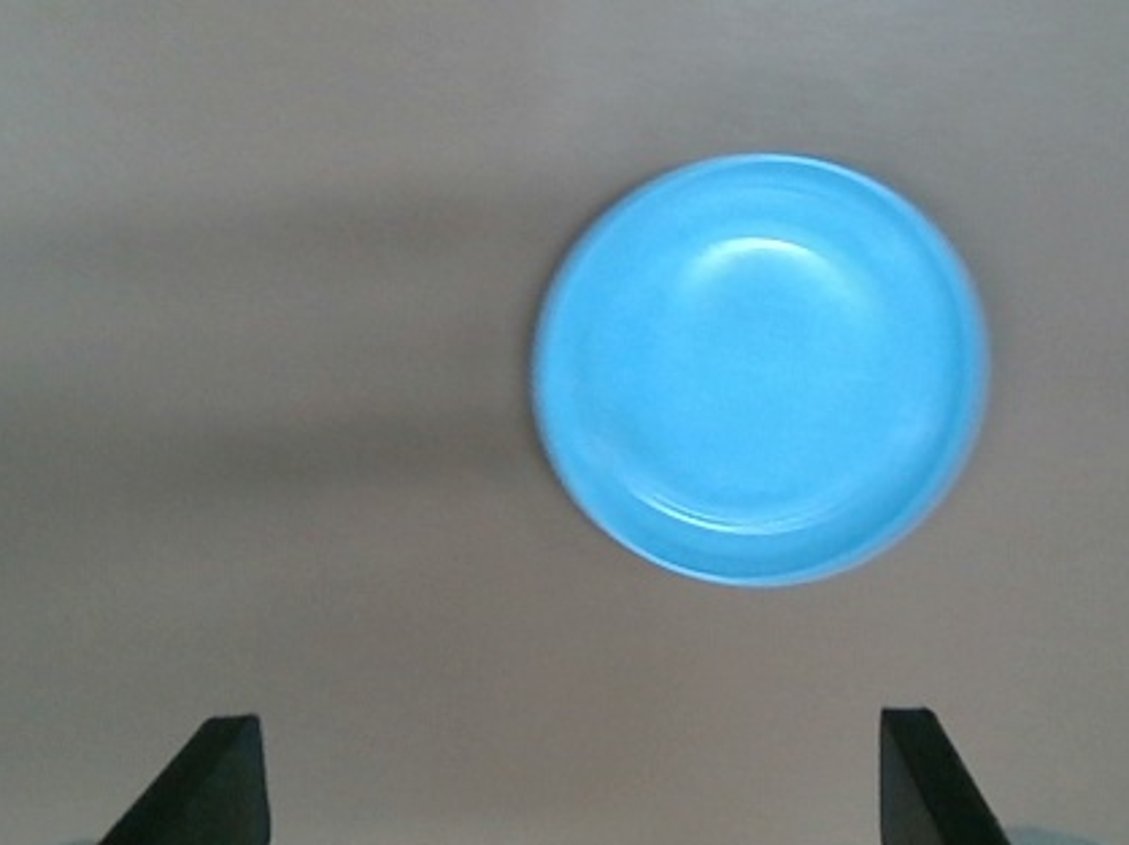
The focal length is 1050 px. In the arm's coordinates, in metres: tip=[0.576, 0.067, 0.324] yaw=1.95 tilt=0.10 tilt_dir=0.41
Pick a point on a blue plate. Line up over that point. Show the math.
Blue plate: at (763, 346)
Where the gripper would land: (607, 333)
Offset right in the image ≈ 0.071 m
Offset up in the image ≈ -0.009 m
Image right, in the arm's axes = (cos(yaw), sin(yaw)) = (cos(1.95), sin(1.95)) = (-0.370, 0.929)
Image up, in the arm's axes = (-sin(yaw), cos(yaw)) = (-0.929, -0.370)
Move = offset right × image right + offset up × image up = 0.071 × (-0.370, 0.929) + (-0.009) × (-0.929, -0.370) = (-0.018, 0.069) m
New position = tip + move = (0.576, 0.067) + (-0.018, 0.069) = (0.558, 0.136) m
Length of the move = √((-0.018)² + 0.069²) = 0.071 m
Lined up to begin with (within 0.02 m)? 0.071 ≥ 0.02, so no
